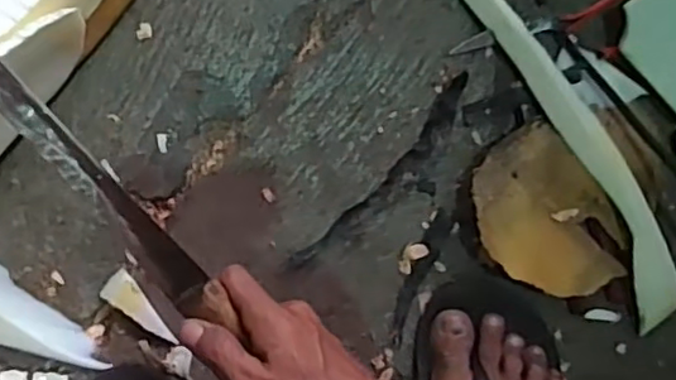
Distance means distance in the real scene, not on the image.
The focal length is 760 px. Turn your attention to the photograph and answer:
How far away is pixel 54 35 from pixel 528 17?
341mm

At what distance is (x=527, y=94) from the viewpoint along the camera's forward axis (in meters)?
0.589

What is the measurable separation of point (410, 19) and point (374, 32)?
0.094ft

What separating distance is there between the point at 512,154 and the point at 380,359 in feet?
0.613

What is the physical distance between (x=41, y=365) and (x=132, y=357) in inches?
2.99

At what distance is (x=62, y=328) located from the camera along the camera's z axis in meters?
0.573

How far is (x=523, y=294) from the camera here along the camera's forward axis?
1.984 feet

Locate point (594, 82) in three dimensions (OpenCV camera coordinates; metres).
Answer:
(0.188, -0.079, 0.592)

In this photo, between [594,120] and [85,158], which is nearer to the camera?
[85,158]

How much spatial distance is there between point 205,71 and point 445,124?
0.613 ft

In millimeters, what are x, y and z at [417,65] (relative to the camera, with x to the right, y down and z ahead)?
(59, -95, 597)

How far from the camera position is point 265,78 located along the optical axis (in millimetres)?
584

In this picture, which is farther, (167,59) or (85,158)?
(167,59)

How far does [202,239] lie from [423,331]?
188 mm

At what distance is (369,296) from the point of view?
1.988 ft

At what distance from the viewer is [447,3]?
0.597 meters

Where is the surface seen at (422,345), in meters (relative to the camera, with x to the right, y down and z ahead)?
(0.066, 0.123, 0.603)

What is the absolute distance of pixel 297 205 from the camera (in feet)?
1.940

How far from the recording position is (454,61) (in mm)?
592

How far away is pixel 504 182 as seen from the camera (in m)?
0.572

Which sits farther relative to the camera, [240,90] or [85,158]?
[240,90]
